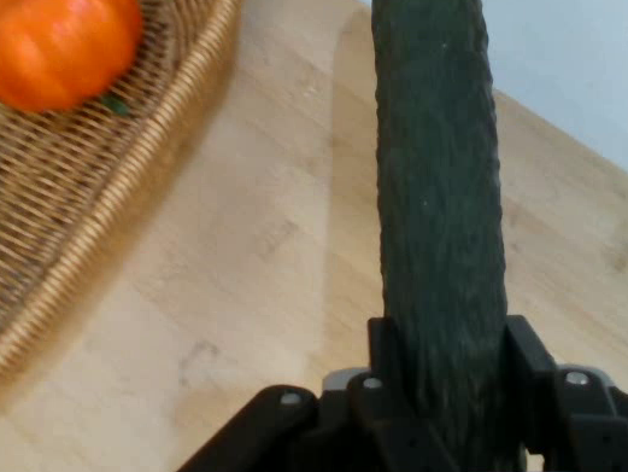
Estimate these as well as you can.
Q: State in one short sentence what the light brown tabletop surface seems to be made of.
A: It seems to be made of wood.
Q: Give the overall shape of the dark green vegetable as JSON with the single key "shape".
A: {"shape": "long cylinder"}
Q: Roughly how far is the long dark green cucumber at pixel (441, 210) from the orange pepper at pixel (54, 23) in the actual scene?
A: 214 mm
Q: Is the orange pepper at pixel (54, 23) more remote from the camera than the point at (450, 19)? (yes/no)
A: Yes
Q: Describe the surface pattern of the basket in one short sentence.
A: The basket has a woven pattern.
